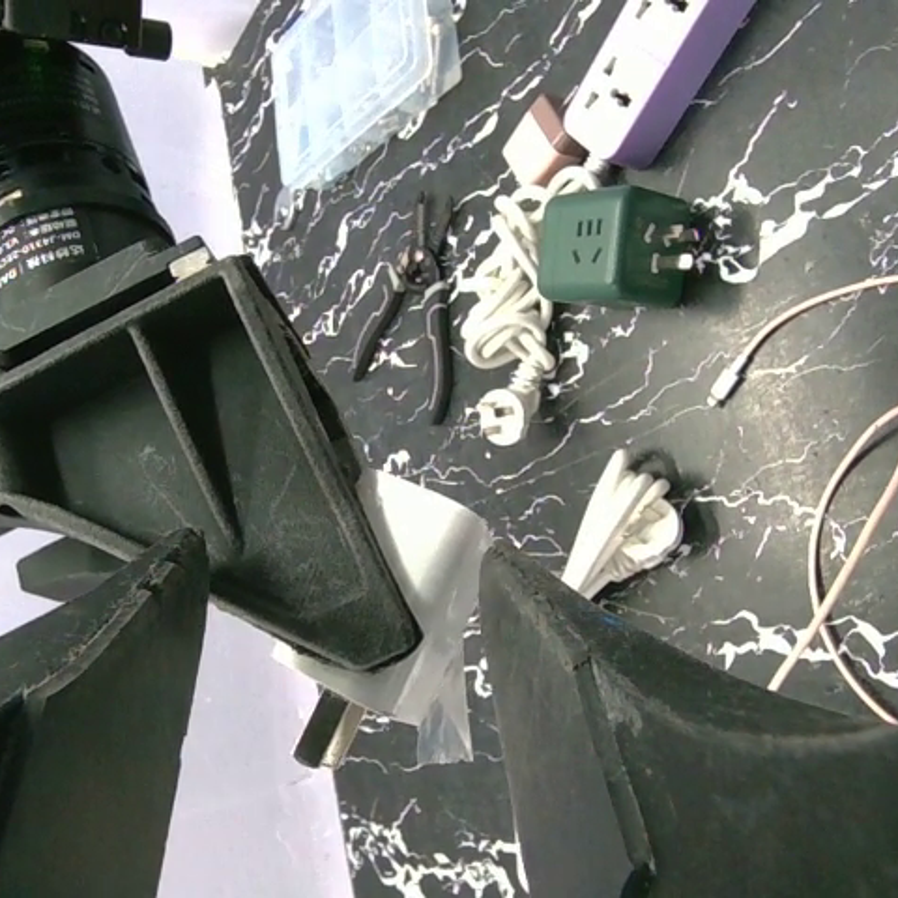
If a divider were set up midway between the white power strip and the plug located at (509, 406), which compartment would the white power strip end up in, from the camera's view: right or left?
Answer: Right.
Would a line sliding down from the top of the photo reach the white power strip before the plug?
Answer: Yes.
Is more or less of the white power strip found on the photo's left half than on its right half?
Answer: Less.
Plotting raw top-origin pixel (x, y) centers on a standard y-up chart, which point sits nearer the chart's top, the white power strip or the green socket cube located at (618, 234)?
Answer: The green socket cube.
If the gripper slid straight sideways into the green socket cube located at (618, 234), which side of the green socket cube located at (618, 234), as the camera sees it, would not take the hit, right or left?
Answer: Right.
